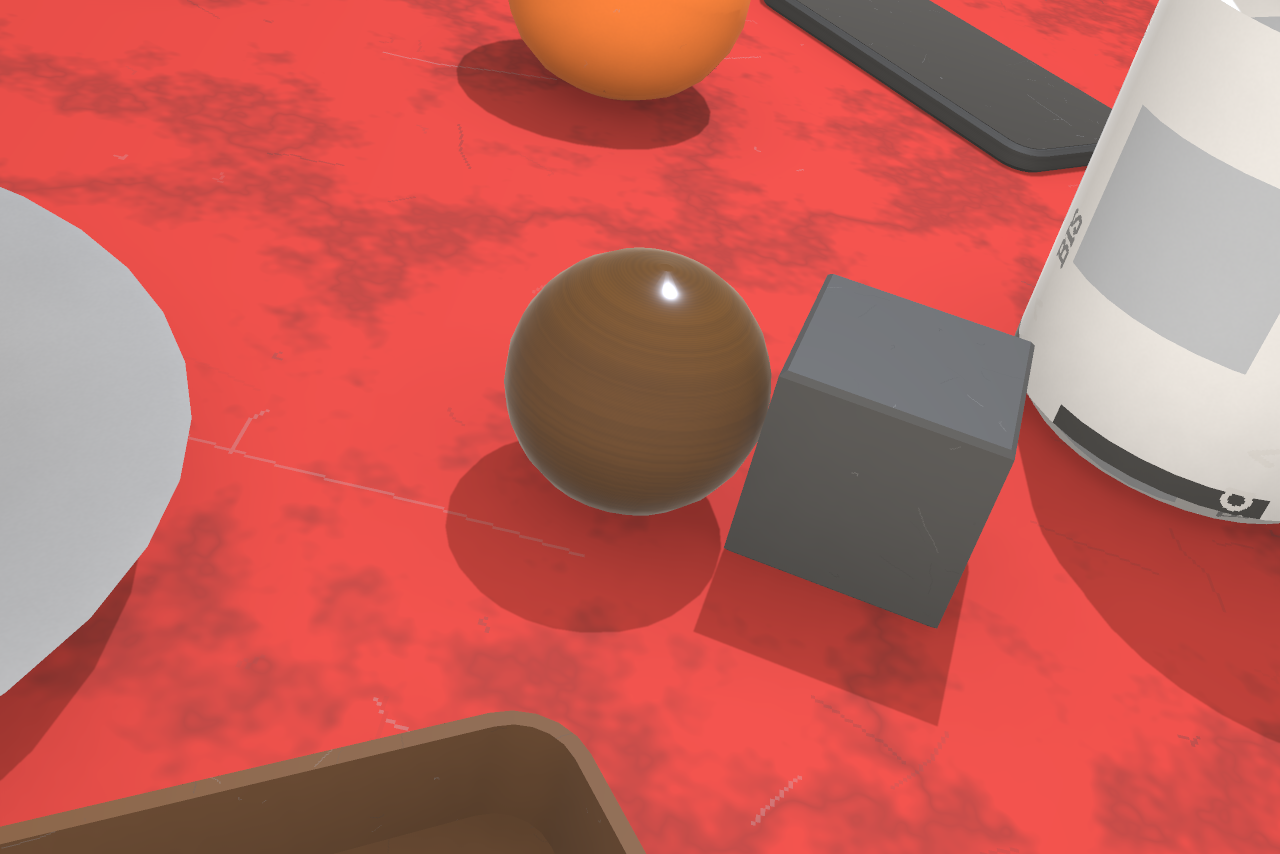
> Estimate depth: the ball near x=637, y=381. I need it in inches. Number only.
9.3
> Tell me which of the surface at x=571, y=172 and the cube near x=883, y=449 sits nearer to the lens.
cube near x=883, y=449
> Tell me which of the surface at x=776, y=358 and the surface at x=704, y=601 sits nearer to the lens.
surface at x=704, y=601
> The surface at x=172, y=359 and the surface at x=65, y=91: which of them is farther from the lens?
surface at x=65, y=91
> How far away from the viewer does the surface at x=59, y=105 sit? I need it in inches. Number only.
14.0
